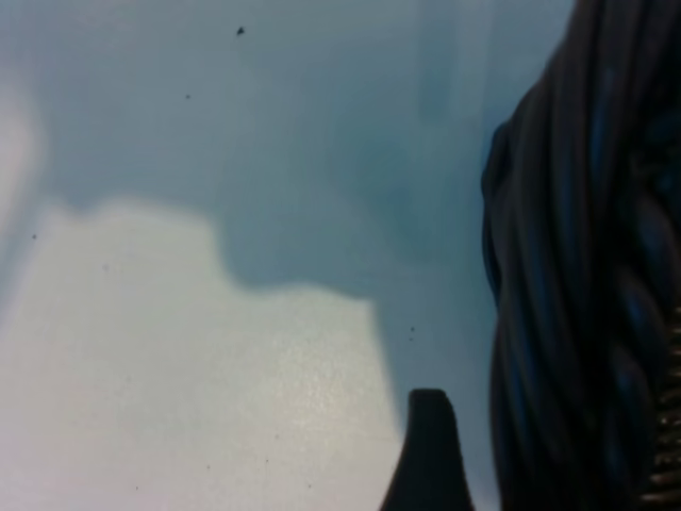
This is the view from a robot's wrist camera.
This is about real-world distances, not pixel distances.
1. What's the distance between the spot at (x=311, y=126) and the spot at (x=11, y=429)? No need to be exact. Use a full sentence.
Measured point to point, the spot at (x=311, y=126) and the spot at (x=11, y=429) are 4 in apart.
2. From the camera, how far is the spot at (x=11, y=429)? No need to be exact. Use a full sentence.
The depth of the spot at (x=11, y=429) is 5 in.
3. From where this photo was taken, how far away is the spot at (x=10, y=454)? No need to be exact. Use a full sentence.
In this image, the depth of the spot at (x=10, y=454) is roughly 5 in.
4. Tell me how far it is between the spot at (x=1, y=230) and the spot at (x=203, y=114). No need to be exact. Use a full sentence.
Taking depth into account, the spot at (x=1, y=230) and the spot at (x=203, y=114) are 2 in apart.
